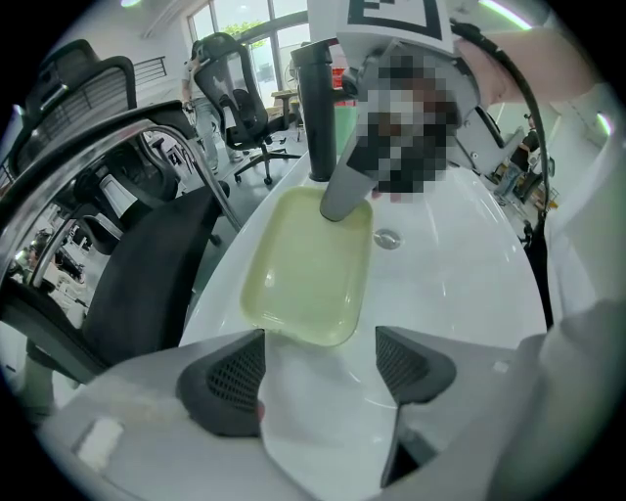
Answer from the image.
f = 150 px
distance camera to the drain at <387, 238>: 10.8 in
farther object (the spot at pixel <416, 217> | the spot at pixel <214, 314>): the spot at pixel <416, 217>
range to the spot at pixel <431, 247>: 9.6 in
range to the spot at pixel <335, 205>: 4.0 in
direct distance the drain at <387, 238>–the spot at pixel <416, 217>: 3.8 in
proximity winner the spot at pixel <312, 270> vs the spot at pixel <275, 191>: the spot at pixel <312, 270>
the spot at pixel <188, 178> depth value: 60.5 in
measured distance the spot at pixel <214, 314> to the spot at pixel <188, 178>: 98.9 in
